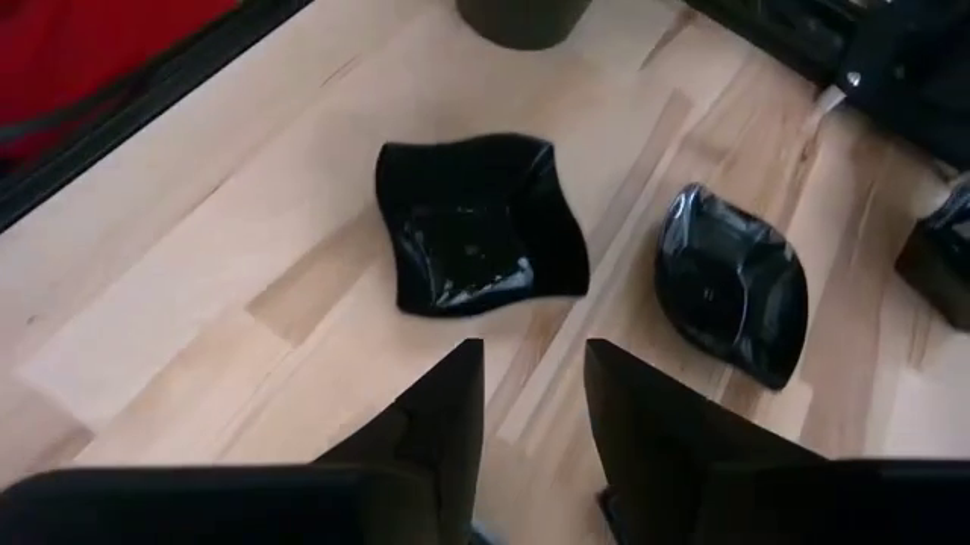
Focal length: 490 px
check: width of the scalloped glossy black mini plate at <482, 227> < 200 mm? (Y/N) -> Y.
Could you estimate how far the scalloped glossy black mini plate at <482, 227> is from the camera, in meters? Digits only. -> 0.227
